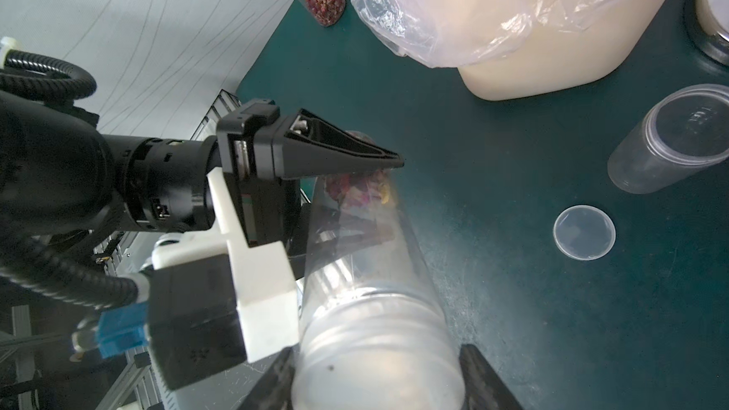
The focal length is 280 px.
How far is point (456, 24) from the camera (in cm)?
18.8
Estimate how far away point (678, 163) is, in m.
0.206
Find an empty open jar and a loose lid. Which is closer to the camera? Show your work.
Empty open jar: pixel (680, 142), depth ≈ 21.3 cm
Loose lid: pixel (584, 231), depth ≈ 30.9 cm
Depths: 21.3 < 30.9
Closer to the camera: empty open jar
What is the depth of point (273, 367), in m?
0.084
